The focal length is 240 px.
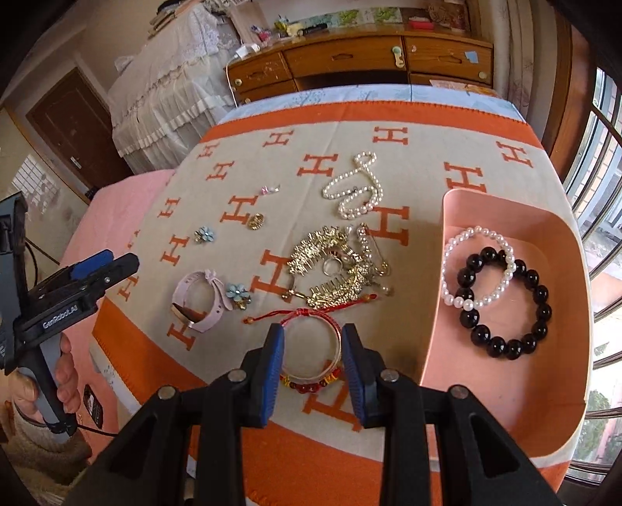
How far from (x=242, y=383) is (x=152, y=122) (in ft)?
5.916

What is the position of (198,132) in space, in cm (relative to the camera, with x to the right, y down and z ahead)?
(-68.4, -81.2, 114.3)

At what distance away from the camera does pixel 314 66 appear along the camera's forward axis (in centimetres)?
73.1

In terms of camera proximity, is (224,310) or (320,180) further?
(320,180)

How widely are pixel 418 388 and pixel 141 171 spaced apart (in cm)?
248.9

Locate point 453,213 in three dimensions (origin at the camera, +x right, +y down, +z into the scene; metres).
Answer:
(0.116, -0.044, 0.166)

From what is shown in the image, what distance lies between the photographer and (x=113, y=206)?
86.5cm

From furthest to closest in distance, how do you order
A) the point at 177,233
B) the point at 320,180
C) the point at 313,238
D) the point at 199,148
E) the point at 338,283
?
the point at 199,148 → the point at 177,233 → the point at 320,180 → the point at 313,238 → the point at 338,283

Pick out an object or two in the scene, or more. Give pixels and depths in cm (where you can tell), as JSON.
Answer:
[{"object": "gold comb", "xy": [331, 265], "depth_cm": 20.2}, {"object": "red string bracelet", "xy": [311, 317]}, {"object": "pink strap bracelet", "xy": [194, 299]}, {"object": "pearl necklace", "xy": [358, 191]}, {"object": "pink tray", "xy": [560, 408]}, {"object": "white pearl bracelet", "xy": [453, 249]}]

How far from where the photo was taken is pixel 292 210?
9.74 inches

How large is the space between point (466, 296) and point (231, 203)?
0.912ft

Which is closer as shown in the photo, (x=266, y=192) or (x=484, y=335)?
(x=484, y=335)

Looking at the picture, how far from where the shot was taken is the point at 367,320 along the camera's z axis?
0.172m

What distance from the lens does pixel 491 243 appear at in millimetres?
159

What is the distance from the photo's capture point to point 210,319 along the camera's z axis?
205 mm

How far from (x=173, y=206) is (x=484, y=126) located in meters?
0.508

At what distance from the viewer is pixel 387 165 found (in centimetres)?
23.9

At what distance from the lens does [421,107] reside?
0.283 metres
